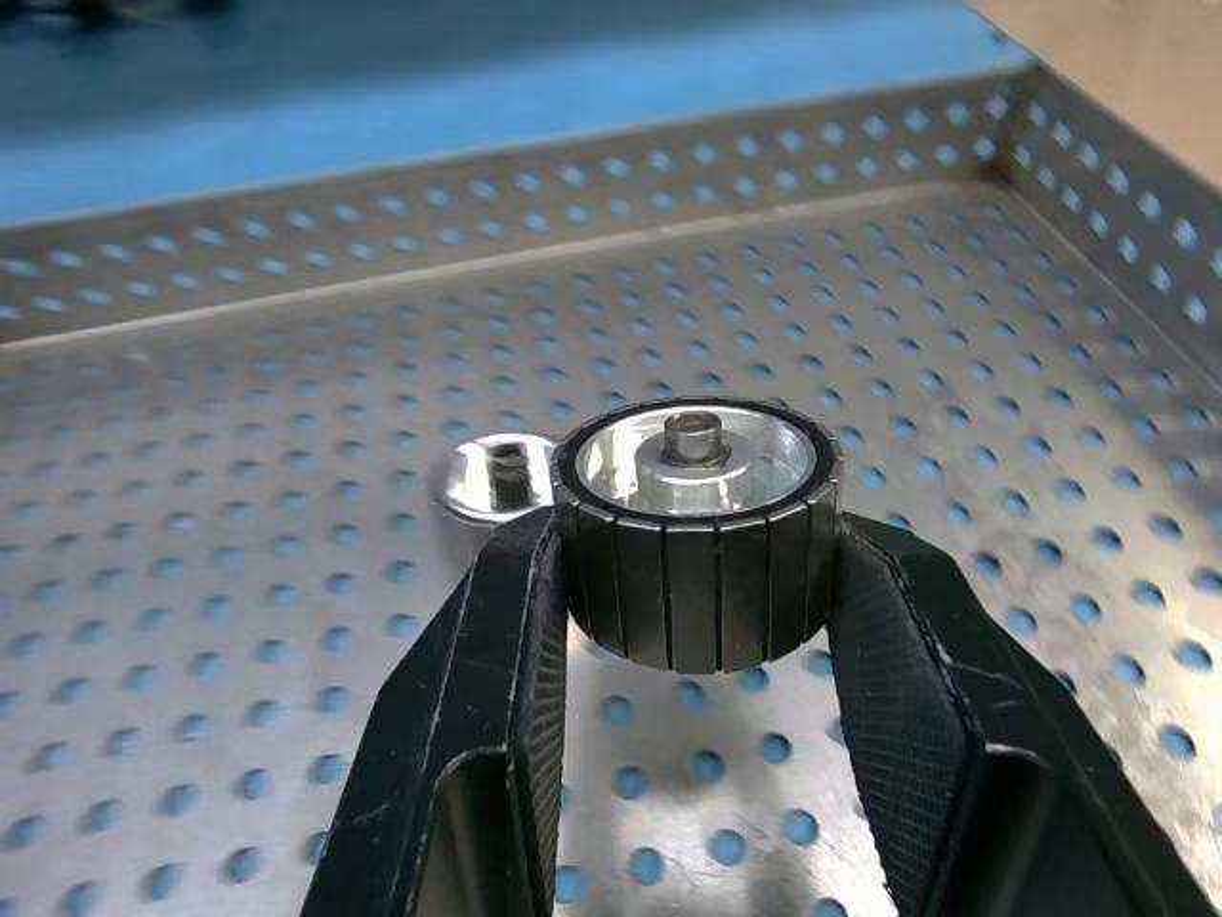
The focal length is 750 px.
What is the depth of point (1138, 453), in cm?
18.6
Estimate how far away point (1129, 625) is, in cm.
15.7
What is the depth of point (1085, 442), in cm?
19.0
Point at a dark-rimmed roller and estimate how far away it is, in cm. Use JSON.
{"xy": [695, 526], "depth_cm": 8.1}
